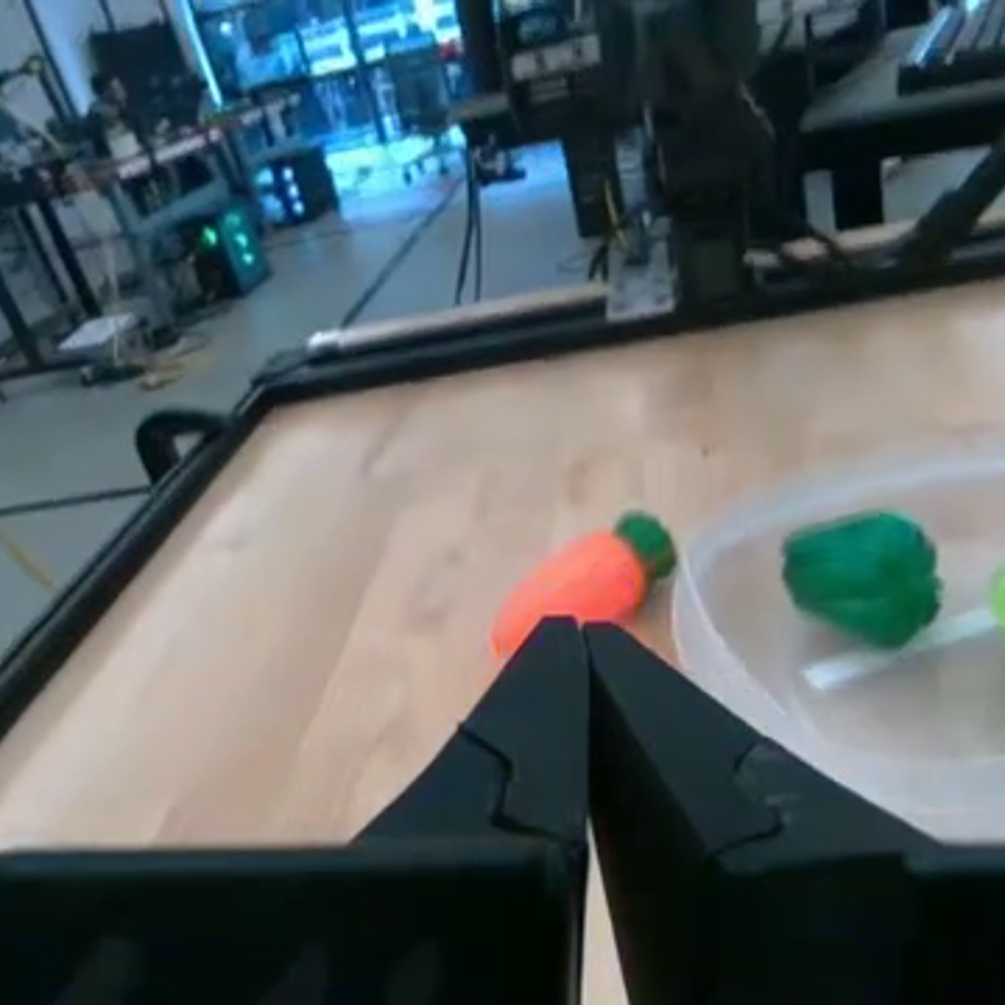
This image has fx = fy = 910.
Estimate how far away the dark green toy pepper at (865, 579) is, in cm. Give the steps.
Actual size ≈ 5.4 cm
Endpoints: (783, 579), (936, 579)
Size in the image = 936 − 783 = 153 px
Distance = focal length × actual size / size in the image = 910 × 5.4 / 153 = 32.1 cm
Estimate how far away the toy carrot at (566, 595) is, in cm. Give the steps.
Actual size ≈ 8.9 cm
Endpoints: (492, 633), (672, 543)
Size in the image = √((672 − 492)² + (633 − 543)²) = 201 px
Distance = focal length × actual size / size in the image = 910 × 8.9 / 201 = 40.3 cm
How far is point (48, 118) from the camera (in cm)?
377.1
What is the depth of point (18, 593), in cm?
222.4
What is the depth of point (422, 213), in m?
4.405
